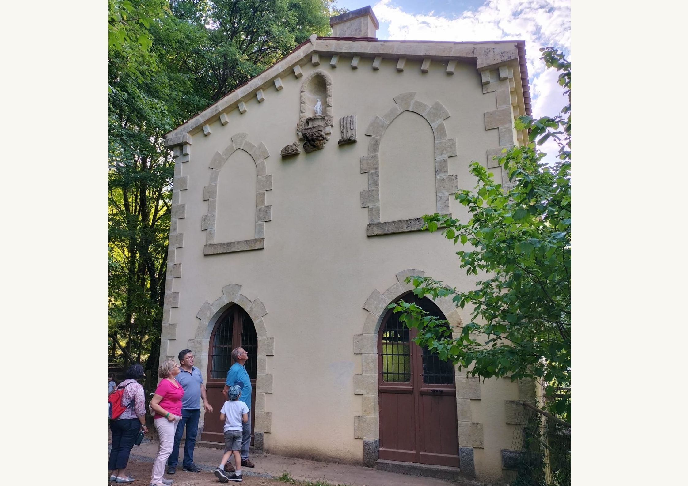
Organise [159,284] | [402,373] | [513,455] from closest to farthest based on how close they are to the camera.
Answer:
[513,455] < [402,373] < [159,284]

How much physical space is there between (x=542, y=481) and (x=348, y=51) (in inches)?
276

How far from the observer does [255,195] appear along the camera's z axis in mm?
8961

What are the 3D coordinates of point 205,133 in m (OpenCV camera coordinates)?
(-2.81, -2.23, 9.77)

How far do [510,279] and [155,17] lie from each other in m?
8.77

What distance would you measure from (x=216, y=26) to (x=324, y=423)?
13.5 meters

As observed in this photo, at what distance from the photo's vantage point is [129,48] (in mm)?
9547

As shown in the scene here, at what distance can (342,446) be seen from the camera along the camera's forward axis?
6.97 meters

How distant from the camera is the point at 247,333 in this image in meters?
8.54

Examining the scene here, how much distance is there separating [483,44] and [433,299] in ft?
13.1

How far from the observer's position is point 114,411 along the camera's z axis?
18.0 feet

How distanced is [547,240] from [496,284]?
2.60 meters

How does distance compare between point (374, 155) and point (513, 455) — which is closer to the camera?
point (513, 455)

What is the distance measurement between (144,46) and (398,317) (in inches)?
207

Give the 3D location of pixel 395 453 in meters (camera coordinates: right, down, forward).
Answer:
(0.71, 2.93, 6.70)

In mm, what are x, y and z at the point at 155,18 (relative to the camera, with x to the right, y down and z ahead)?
(-4234, -5045, 10828)

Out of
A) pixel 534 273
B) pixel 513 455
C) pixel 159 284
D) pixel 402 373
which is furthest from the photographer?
pixel 159 284

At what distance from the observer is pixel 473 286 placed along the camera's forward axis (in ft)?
21.4

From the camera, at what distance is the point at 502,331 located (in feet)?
13.5

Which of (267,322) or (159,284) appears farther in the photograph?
(159,284)

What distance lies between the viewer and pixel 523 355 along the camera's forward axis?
13.4 feet

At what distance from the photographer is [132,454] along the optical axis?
742 centimetres

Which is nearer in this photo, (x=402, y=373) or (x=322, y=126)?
(x=402, y=373)
